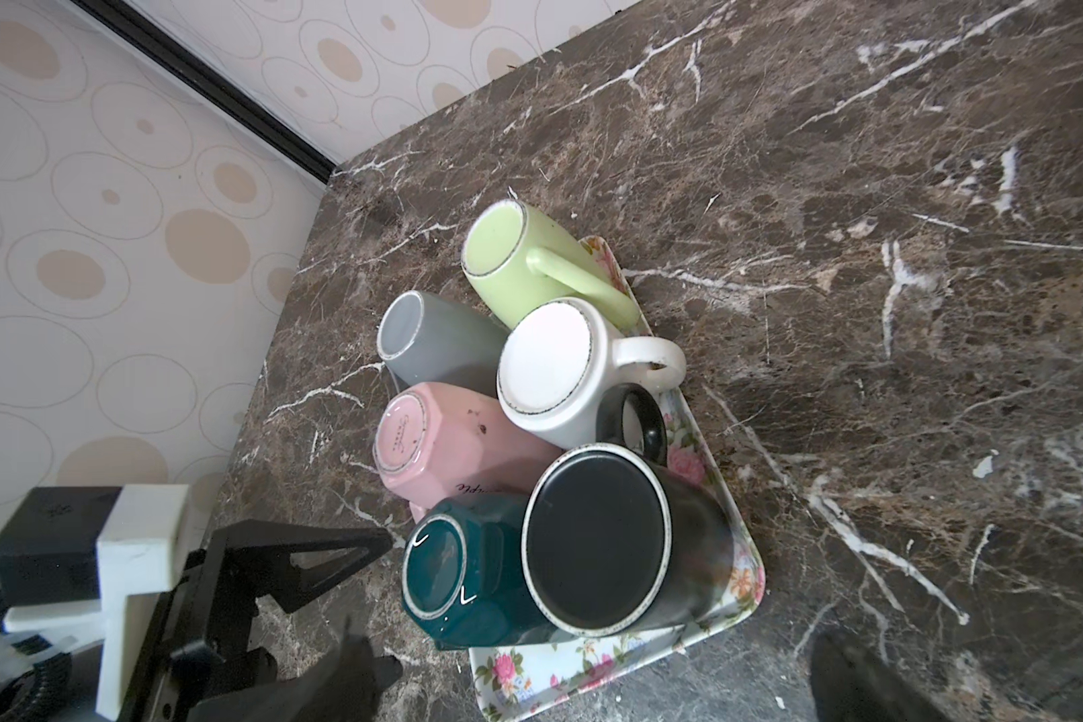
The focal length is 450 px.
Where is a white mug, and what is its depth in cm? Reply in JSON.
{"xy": [568, 356], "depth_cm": 26.2}
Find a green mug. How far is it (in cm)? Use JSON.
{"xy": [527, 264], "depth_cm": 28.6}
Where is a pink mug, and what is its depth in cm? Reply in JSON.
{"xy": [451, 446], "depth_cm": 27.7}
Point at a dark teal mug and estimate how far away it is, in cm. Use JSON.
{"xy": [469, 602], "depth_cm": 21.5}
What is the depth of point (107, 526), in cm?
16.1
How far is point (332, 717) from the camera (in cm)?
7.9
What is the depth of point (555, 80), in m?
0.510
